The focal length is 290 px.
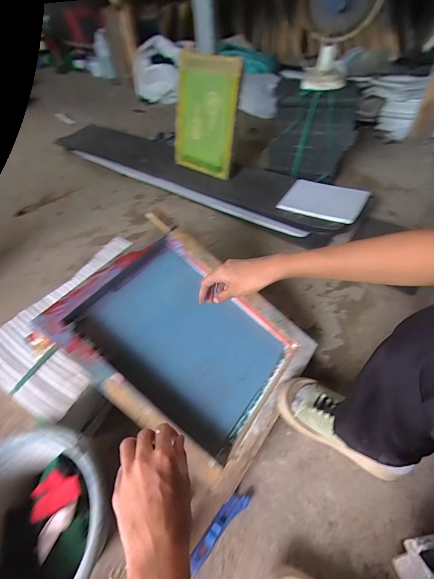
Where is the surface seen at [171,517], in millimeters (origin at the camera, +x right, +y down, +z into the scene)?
(-39, 194, 245)

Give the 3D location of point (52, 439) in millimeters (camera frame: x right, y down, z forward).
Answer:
(-262, 238, 458)

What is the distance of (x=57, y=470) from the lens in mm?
476

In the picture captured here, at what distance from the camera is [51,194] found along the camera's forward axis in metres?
1.240

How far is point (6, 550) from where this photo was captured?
0.488 metres

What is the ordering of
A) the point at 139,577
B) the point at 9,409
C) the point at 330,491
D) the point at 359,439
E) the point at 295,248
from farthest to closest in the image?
the point at 295,248 → the point at 9,409 → the point at 330,491 → the point at 359,439 → the point at 139,577

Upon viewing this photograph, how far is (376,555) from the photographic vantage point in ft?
1.468

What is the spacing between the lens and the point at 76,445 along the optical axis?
1.467ft

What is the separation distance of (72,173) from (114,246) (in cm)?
77.7

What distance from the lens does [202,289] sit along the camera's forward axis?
1.439ft

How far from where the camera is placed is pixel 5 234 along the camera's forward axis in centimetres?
114.6

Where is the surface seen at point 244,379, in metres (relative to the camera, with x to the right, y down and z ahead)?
(0.061, 0.197, 0.629)

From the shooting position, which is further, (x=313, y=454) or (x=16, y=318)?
(x=16, y=318)

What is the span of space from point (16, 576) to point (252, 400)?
0.492 meters

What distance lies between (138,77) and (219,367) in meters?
2.397

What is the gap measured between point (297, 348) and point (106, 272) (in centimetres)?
44.9

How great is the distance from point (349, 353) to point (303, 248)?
399 mm

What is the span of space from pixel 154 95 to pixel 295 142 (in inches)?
58.16

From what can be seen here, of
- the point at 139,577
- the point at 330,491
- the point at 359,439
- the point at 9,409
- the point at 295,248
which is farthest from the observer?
the point at 295,248

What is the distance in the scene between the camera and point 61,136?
5.341 ft

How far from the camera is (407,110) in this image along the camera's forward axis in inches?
57.48

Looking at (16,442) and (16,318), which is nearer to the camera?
(16,442)

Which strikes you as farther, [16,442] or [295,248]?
[295,248]
